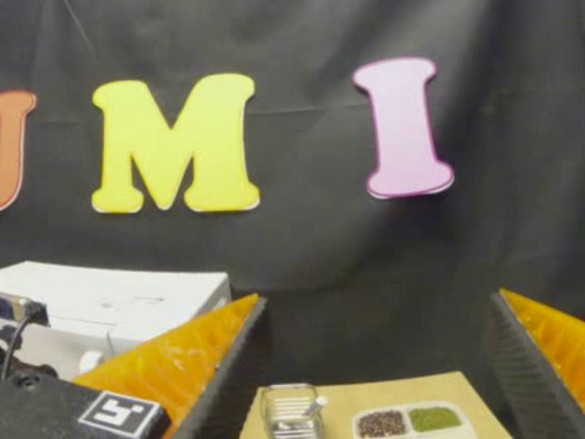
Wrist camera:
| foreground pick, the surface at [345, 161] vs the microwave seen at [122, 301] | the microwave seen at [122, 301] |
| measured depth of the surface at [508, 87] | 765 mm |
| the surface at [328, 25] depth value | 793 mm |
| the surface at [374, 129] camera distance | 802 mm |
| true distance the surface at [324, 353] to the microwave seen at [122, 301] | 417 mm |
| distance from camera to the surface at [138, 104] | 837 mm |
